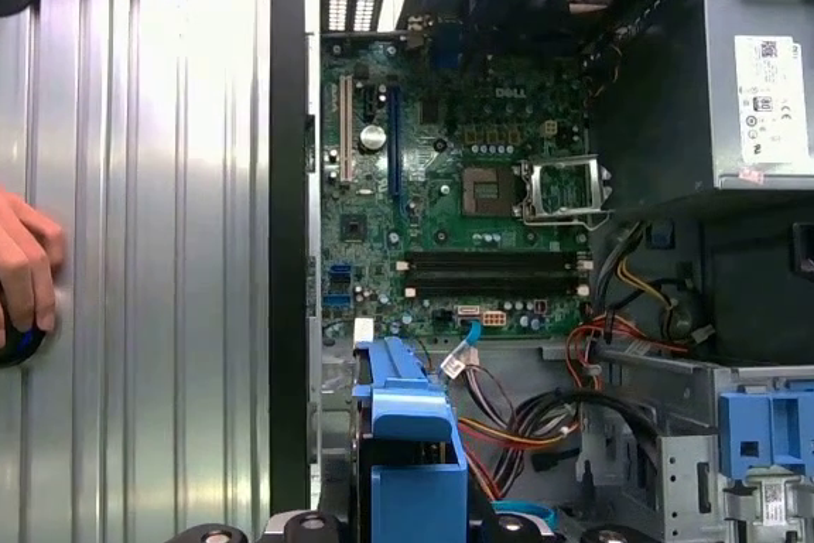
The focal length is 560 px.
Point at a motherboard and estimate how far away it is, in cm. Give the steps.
Position in the image: (450, 178)
Edges: (453, 65), (453, 334)
Apparent size = 334 − 65 = 269 px
Actual size ≈ 22.4 cm
Depth = focal length × actual size / apparent size = 560 × 22.4 / 269 = 46.6 cm
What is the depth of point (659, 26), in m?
0.38
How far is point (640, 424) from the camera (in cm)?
36.8
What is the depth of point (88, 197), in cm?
45.4
